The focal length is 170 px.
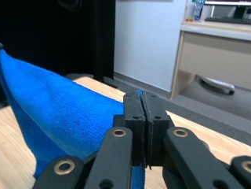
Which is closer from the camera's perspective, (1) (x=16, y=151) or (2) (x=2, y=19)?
(1) (x=16, y=151)

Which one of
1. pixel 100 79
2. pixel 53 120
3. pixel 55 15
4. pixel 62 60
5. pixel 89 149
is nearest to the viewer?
pixel 89 149

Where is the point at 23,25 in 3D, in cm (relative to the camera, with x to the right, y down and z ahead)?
(-68.6, -46.0, 112.6)

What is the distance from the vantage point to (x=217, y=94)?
6.034 ft

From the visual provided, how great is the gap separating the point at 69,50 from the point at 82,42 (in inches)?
6.61

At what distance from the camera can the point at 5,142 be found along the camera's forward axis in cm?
42.9

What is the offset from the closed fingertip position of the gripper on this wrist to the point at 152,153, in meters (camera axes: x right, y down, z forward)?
(0.005, 0.019, -0.032)

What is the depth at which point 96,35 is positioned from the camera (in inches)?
61.31

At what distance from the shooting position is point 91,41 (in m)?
1.64

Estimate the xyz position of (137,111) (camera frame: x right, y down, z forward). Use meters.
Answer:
(0.006, 0.009, 0.087)

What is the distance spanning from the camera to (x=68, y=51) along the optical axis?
59.00 inches

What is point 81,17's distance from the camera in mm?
1480

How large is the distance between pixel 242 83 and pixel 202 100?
0.46 metres

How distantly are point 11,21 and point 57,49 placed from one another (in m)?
0.39

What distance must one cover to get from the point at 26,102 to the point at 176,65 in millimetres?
1546

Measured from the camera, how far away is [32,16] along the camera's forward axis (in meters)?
1.16

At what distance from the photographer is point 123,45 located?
187.7 centimetres

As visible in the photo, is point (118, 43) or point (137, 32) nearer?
point (137, 32)

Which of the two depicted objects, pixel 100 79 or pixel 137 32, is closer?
pixel 137 32

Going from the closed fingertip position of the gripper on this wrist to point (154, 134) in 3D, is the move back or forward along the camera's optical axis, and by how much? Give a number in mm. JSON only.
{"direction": "back", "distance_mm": 34}

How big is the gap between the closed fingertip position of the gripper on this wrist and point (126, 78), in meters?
1.93

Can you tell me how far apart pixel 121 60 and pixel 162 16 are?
2.278 ft

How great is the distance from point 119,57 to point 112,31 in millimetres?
408

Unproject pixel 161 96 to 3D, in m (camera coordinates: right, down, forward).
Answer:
(0.382, 0.021, 1.790)

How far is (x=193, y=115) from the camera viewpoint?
4.960ft

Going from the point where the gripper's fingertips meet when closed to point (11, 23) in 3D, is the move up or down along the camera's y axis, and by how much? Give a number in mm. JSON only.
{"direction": "up", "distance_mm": 459}

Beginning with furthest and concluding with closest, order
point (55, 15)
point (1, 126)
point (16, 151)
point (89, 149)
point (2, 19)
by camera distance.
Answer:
point (55, 15) → point (2, 19) → point (1, 126) → point (16, 151) → point (89, 149)
